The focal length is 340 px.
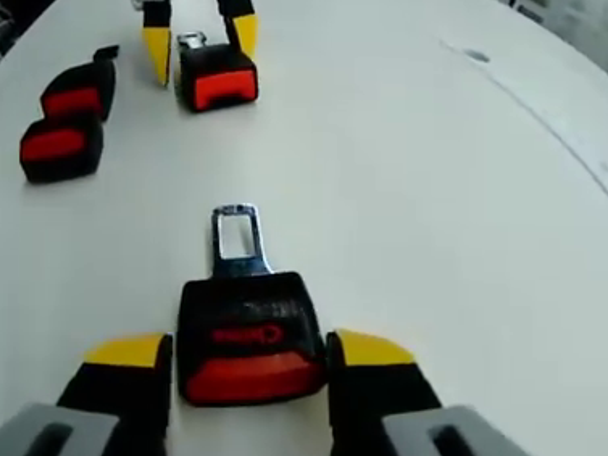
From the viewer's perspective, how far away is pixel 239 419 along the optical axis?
11.2 centimetres

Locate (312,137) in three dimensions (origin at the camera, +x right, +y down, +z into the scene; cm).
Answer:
(0.6, -5.7, 21.4)

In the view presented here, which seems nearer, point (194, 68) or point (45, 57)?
point (194, 68)

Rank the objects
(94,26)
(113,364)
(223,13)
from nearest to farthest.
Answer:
(113,364) < (223,13) < (94,26)

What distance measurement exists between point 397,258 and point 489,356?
6.9 cm

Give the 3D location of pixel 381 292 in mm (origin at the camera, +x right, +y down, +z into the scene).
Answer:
(36, 30, 152)

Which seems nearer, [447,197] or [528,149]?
[447,197]

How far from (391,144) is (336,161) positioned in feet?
0.151

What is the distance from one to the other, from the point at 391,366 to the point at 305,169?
0.429 ft

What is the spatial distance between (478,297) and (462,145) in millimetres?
124

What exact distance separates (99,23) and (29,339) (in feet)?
1.422

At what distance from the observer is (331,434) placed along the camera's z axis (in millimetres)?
112

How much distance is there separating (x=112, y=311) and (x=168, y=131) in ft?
0.417

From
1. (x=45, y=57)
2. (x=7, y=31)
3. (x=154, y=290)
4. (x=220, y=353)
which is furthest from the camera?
(x=7, y=31)

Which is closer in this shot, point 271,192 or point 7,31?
point 271,192

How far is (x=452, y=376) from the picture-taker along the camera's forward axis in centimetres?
13.0

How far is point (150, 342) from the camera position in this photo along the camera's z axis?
0.094m

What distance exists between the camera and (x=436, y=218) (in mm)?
183

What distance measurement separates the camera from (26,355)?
0.105 m

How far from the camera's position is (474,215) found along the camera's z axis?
0.189 m

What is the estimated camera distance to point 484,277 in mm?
162

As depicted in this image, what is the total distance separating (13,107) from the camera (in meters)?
0.210

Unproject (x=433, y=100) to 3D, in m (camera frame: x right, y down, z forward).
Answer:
(0.116, -0.104, 0.266)
